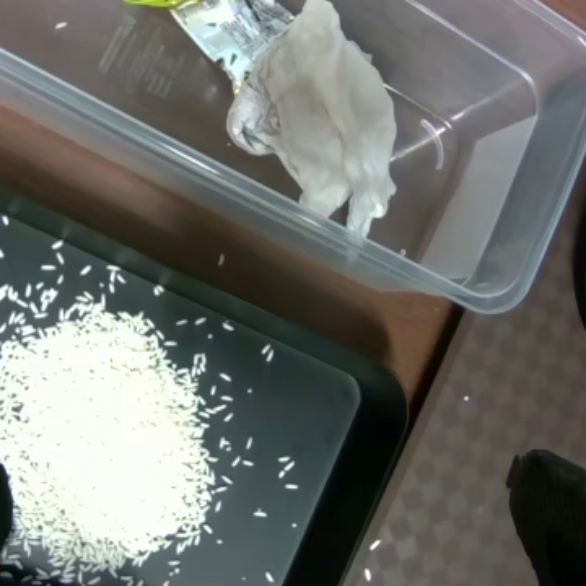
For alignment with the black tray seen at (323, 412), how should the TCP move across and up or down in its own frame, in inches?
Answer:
The gripper should go 1.5 inches to the right and 4.7 inches down.
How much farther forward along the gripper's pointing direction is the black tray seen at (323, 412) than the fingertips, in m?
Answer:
Roughly 0.167 meters ahead of the tips.
